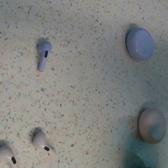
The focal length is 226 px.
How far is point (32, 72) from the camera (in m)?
0.243
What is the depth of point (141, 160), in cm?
31.8
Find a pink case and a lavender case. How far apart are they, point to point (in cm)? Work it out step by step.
Pink case: at (152, 124), depth ≈ 31.4 cm
Lavender case: at (139, 43), depth ≈ 32.4 cm
Offset across the image ≈ 11.5 cm
Depth offset = 32.4 − 31.4 = 1.0 cm
Total distance = √(offset across the image² + depth offset²) = √(11.5² + 1.0²) = 11.5 cm
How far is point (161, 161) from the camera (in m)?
0.342
